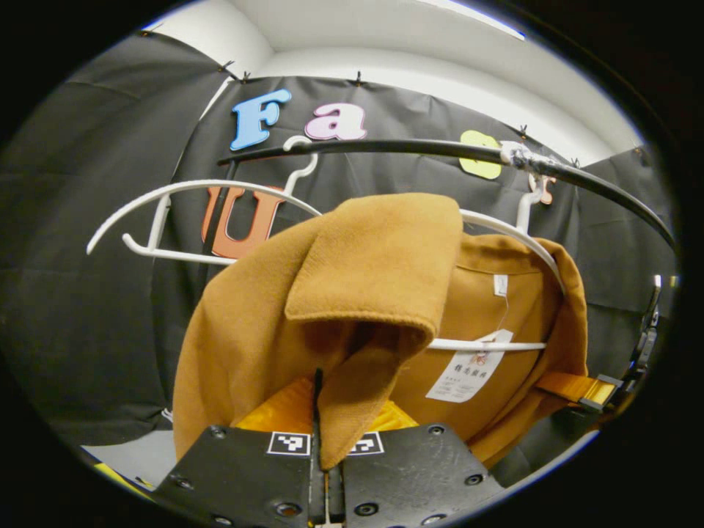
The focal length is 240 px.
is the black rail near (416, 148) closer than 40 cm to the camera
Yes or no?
yes

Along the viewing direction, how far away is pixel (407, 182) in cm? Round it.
65 cm

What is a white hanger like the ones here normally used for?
It is used for hanging up clothes.

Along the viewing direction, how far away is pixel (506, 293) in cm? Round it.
14 cm

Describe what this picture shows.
A mustard-brown coat and white hangers are in front of a black cloth backdrop with colourful letters, with a black gripper at the bottom of the view.

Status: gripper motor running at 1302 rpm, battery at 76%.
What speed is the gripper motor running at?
The gripper motor is running at 1302 rpm.

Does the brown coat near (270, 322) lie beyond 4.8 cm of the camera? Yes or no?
yes

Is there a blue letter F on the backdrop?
Yes, there is.

